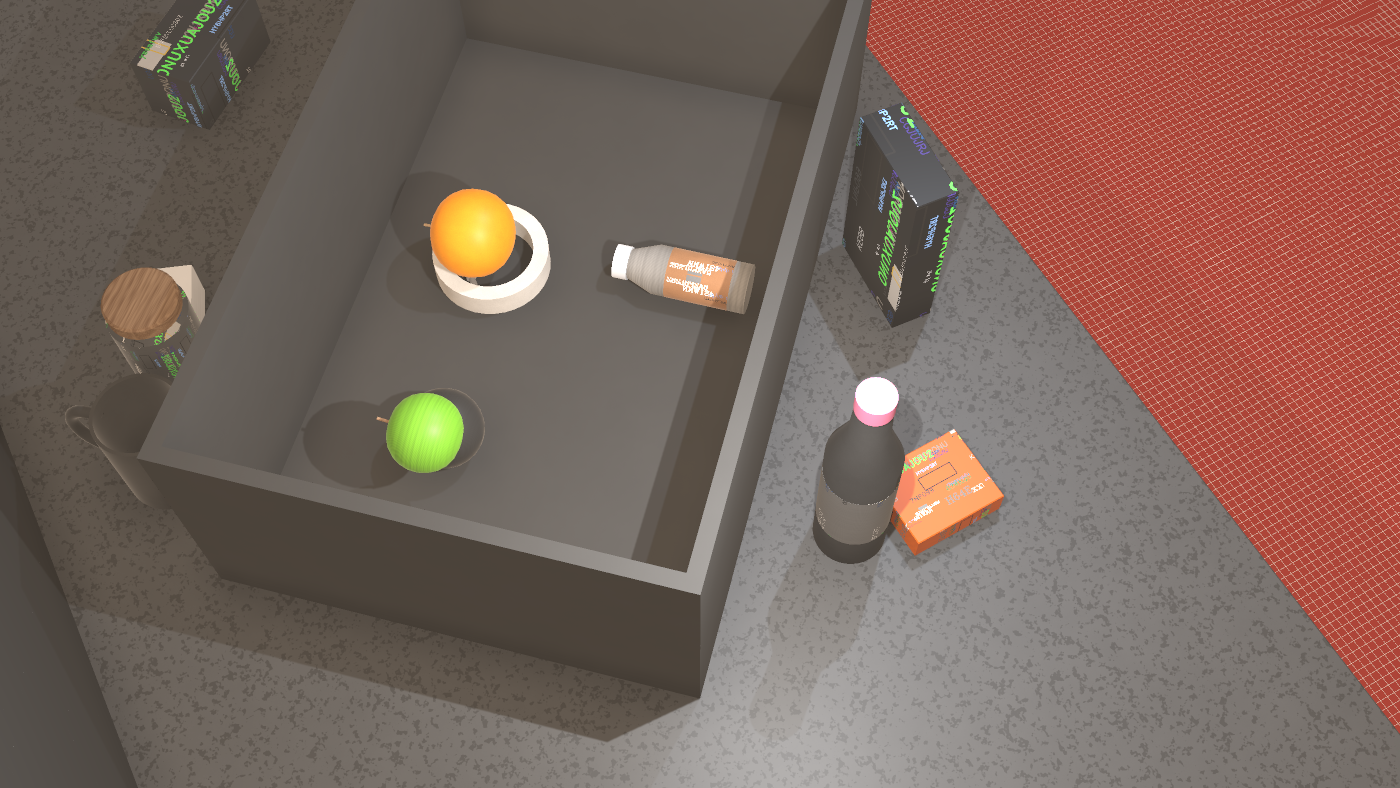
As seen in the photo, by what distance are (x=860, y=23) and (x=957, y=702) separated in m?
0.56

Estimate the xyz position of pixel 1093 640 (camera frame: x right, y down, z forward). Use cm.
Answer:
(31.2, 19.6, 125.3)

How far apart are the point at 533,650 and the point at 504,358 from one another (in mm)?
274

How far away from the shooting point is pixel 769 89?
1.50 metres

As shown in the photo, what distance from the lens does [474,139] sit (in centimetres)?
148.6

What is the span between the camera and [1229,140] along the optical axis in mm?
2434

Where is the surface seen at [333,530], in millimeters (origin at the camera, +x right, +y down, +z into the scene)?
(-258, 96, 1109)

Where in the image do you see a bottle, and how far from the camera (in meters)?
[860,477], 1.154 meters

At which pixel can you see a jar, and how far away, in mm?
(150,320), 1232 mm

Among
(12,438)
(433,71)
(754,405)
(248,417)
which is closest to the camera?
(754,405)

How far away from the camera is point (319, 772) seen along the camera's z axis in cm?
120.2

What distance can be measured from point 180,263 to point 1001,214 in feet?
4.35

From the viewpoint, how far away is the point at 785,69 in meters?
1.47

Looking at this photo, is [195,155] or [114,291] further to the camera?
[195,155]

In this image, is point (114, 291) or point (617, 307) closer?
point (114, 291)

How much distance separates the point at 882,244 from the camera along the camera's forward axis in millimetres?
1334

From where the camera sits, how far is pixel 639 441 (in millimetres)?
1334

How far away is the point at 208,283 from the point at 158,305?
177mm

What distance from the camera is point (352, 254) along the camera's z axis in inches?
53.90
